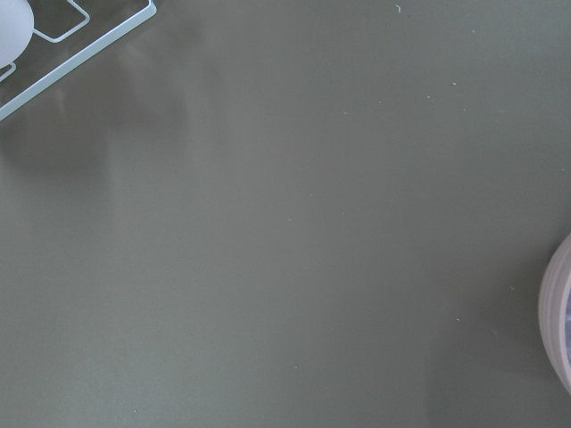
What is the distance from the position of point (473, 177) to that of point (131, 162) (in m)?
0.315

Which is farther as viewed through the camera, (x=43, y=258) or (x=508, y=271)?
(x=43, y=258)

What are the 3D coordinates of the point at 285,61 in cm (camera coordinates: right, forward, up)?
(0.0, 38.4, 14.3)

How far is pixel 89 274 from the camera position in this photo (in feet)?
1.309

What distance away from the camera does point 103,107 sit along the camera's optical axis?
39.8 cm

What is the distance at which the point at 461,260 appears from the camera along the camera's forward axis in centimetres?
37.0

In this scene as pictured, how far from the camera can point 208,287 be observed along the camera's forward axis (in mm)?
389

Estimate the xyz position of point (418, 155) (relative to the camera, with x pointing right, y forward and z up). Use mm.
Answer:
(120, 374, 55)

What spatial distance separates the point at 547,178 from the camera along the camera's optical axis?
36.4cm

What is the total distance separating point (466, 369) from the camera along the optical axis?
370mm

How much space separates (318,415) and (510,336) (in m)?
0.186

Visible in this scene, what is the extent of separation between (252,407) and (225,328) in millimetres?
77

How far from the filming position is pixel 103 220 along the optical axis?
1.306 feet

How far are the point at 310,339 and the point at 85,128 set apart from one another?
0.293 m

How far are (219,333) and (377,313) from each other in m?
0.148

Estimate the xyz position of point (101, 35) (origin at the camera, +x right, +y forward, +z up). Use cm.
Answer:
(-17.5, 39.3, 17.2)

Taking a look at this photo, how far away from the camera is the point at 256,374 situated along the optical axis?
0.385 metres

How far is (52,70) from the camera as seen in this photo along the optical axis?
39.5cm

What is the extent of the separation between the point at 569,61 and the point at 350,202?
22.9cm

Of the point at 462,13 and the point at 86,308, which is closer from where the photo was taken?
the point at 462,13
